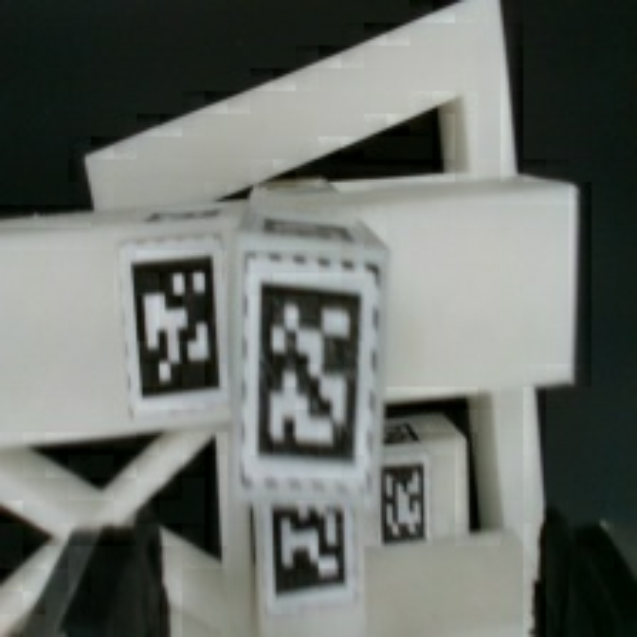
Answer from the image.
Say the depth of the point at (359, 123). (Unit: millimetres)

Estimated at 184 millimetres.

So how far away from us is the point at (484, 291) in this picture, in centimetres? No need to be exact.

That's 12 centimetres.

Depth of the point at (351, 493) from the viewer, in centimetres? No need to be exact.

Looks like 9 centimetres.

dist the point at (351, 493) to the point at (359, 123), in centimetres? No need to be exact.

approx 11 centimetres

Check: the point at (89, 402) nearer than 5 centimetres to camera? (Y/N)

N

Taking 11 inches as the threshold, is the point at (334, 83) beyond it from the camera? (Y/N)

N

